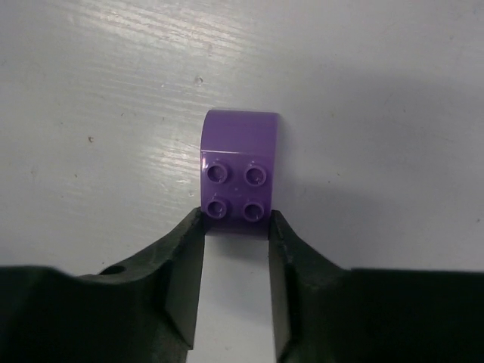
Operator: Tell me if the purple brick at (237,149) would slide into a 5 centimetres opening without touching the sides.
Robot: Yes
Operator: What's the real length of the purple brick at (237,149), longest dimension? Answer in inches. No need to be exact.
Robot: Roughly 2 inches
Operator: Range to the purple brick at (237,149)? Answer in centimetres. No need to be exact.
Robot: Roughly 13 centimetres
